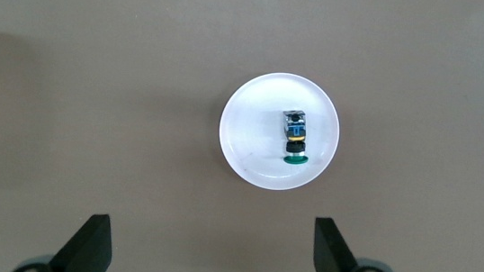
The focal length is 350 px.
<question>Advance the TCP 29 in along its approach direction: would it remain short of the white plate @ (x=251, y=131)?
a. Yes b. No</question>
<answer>b.</answer>
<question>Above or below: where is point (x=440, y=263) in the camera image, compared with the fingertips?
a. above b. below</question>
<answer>b.</answer>
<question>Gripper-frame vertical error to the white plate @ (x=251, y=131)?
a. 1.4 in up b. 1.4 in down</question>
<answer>b.</answer>
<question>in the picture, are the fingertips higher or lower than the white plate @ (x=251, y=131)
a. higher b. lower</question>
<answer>b.</answer>
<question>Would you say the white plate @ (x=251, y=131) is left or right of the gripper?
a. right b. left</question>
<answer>a.</answer>
